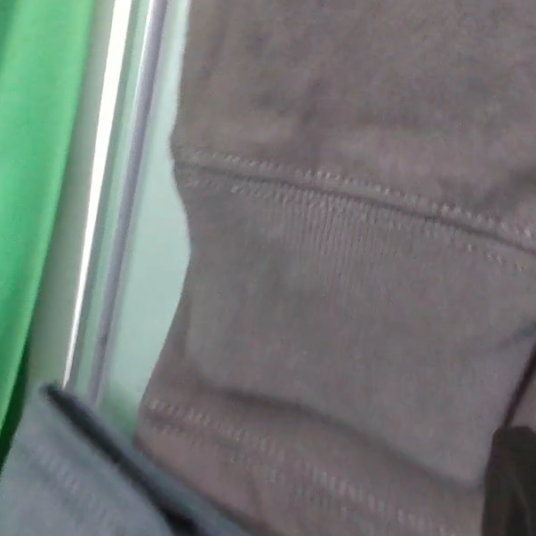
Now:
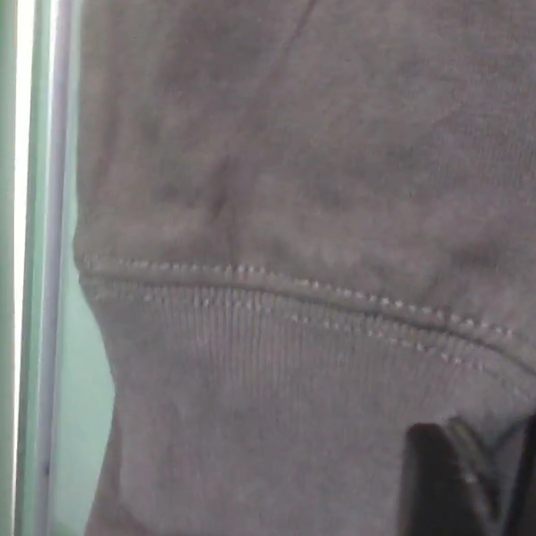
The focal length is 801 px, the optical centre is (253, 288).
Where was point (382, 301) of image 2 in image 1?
[443, 208]
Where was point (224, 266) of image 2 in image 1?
[306, 168]
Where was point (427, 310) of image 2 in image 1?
[480, 218]
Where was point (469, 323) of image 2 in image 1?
[516, 230]
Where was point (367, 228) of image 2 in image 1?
[436, 153]
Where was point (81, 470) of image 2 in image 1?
[140, 342]
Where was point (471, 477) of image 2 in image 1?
on the gripper
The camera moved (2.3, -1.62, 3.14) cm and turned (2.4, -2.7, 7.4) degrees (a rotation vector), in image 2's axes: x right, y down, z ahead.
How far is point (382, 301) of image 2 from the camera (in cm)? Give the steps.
Same point in image 1: (443, 208)
Lens distortion: small
Without the rotation = (443, 208) rotated by (-2.4, 2.7, -7.4) degrees = (473, 215)
Parallax in x = 473 - 382 = 91 px
Pixels from centre = 473 - 253 = 220 px
Depth = (focal length × move right - pixels from centre × move ahead) / parallax = (801 × 2.3 - 220 × 3.14) / 91 = (1842.3 - 690.8) / 91 = 1151.5 / 91 = 12.7 cm
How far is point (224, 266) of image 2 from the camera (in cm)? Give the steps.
Same point in image 1: (306, 168)
Lens distortion: small
Without the rotation = (306, 168) rotated by (-2.4, 2.7, -7.4) degrees = (330, 193)
Parallax in x = 330 - 224 = 106 px
Pixels from centre = 330 - 253 = 77 px
Depth = (focal length × move right - pixels from centre × move ahead) / parallax = (801 × 2.3 - 77 × 3.14) / 106 = (1842.3 - 241.78) / 106 = 1600.52 / 106 = 15.1 cm
